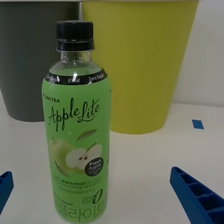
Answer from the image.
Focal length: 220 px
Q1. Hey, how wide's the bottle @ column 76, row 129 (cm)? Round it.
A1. 6cm

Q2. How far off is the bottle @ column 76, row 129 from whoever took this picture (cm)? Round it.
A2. 18cm

